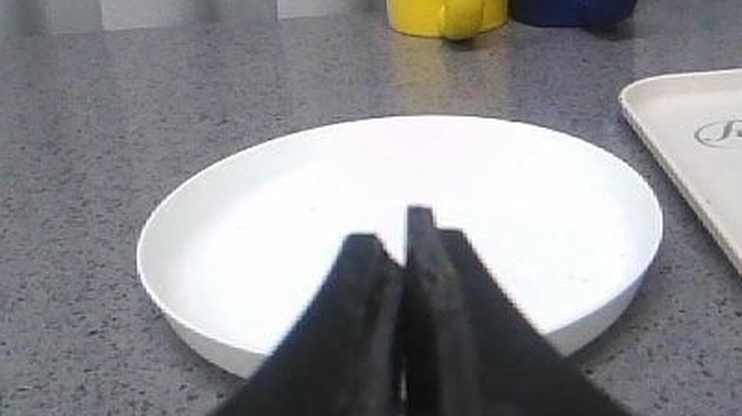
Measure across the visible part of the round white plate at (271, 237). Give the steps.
Physical size ≈ 18.0 cm
Edges: (138, 259), (662, 223)
Size in the image = √((662 - 138)² + (259 - 223)²) = 525 px
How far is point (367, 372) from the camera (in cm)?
8.6
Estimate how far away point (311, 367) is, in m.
0.09
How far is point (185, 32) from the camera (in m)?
0.69
